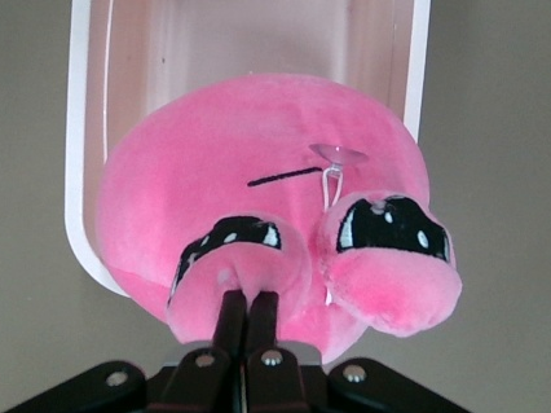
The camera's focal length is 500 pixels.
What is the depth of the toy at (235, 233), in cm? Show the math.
True span ≈ 14.0 cm
Endpoints: (112, 273), (426, 173)
Span in the image = √((426 − 112)² + (273 − 173)²) = 330 px
Depth = focal length × true span / span in the image = 500 × 14.0 / 330 = 21.2 cm
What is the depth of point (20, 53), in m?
0.458
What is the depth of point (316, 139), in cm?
21.2
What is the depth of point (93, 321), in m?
0.486
